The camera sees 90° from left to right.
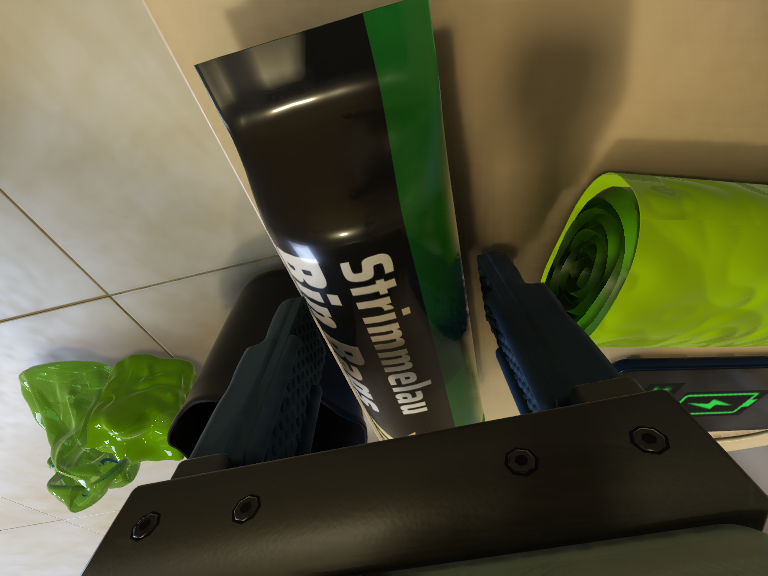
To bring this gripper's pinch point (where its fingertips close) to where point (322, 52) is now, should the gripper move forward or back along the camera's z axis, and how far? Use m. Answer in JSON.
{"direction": "back", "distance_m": 0.070}

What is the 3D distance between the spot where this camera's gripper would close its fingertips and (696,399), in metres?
0.210

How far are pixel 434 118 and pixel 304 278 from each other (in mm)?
49

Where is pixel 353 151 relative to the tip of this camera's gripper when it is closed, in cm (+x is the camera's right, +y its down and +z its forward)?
(-1.2, -3.8, -6.7)

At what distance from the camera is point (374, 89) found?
0.288ft

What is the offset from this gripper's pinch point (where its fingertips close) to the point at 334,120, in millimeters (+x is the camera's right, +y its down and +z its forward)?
(-16, -46, -64)

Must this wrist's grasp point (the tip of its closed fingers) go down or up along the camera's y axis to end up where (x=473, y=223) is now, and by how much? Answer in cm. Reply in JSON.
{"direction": "up", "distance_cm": 3.1}

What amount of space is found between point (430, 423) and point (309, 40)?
12.2cm

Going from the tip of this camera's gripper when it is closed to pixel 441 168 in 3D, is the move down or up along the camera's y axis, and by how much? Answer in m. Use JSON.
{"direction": "up", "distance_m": 0.035}

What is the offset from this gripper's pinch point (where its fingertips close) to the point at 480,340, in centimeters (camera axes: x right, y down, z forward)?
(4.4, 1.9, 4.0)

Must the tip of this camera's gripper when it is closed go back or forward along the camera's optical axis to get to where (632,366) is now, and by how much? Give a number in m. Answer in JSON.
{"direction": "forward", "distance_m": 0.055}

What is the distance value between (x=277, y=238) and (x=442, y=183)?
40mm

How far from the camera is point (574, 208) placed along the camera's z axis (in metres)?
0.144

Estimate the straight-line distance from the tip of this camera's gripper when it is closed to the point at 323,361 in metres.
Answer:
0.036

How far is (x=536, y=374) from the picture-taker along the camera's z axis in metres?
0.085

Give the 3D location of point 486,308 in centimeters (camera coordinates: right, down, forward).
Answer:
(3.8, 0.8, 14.3)

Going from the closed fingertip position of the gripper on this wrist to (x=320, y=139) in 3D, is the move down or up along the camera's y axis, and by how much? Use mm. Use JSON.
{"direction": "up", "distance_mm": 41}

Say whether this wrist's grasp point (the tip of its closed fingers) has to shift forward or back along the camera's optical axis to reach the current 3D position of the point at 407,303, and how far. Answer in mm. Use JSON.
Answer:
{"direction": "back", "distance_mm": 56}

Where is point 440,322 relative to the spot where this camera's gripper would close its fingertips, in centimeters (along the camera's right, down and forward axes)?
(1.1, 0.3, -4.5)

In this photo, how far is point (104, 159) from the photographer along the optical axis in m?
0.471
